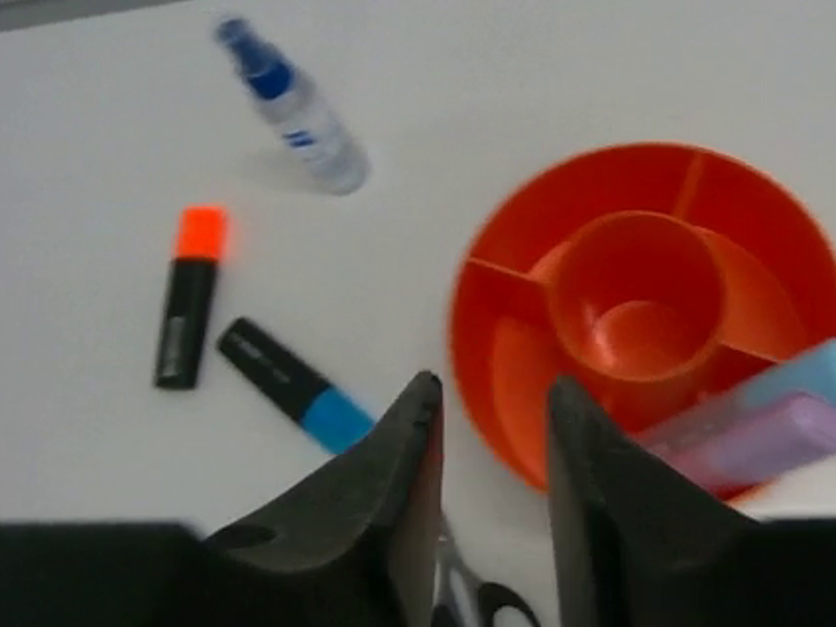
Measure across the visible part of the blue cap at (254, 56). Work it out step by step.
Actual span ≈ 4.1 cm
Opposite edges: (226, 21), (283, 93)
Apparent span = √((283 - 226)² + (93 - 21)²) = 92 px
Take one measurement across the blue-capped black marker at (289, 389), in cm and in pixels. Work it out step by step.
Actual span ≈ 2.7 cm
Opposite edges: (275, 406), (310, 366)
Apparent span = √((310 - 275)² + (406 - 366)²) = 53 px
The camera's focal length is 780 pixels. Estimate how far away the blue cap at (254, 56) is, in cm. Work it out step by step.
Distance = focal length · actual span / apparent span = 780 · 4.1 / 92 = 34.8 cm
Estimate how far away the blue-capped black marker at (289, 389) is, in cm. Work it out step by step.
Distance = focal length · actual span / apparent span = 780 · 2.7 / 53 = 39.7 cm
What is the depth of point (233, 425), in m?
0.404
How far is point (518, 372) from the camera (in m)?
0.349
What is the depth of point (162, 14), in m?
0.532
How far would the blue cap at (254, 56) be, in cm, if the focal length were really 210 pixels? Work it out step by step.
Distance = focal length · actual span / apparent span = 210 · 4.1 / 92 = 9.4 cm
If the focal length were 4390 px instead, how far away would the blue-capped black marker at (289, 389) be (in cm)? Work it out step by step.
Distance = focal length · actual span / apparent span = 4390 · 2.7 / 53 = 223.6 cm
